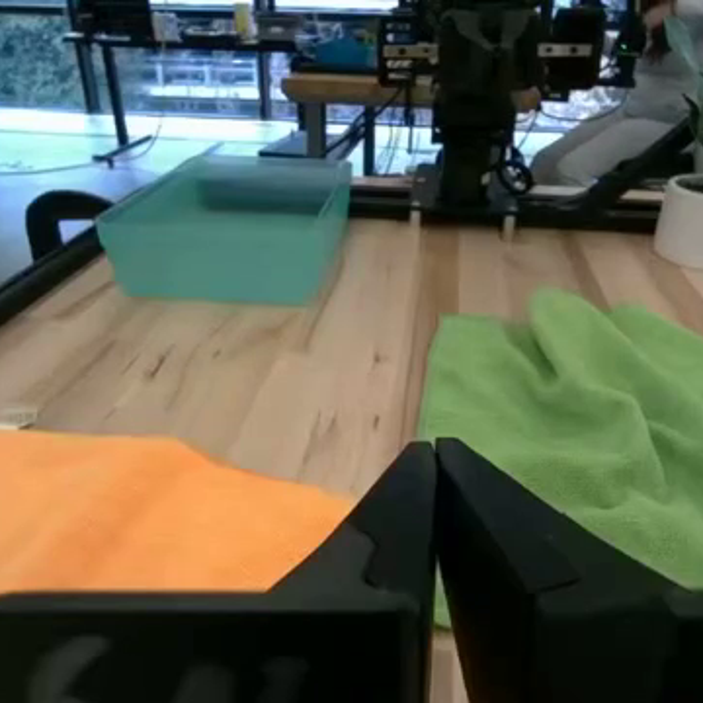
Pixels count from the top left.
### If the gripper wants to steer clear of the orange towel near (10, 510), which way should it move laterally?
right

### Would the fingertips overshoot the level of the orange towel near (10, 510) were the gripper moved 85 millimeters forward along its axis? True or false?
false

